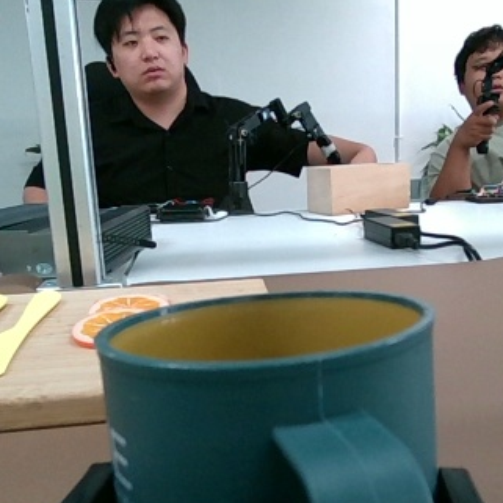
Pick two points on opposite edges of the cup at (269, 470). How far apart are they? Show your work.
Physical span ≈ 6.3 cm
Edges: (114, 474), (435, 467)
Apparent span = sqrt((435 - 114)^2 + (474 - 467)^2) = 321 px
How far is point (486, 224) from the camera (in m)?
1.021
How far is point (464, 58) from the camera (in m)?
1.812
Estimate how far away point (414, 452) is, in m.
0.114
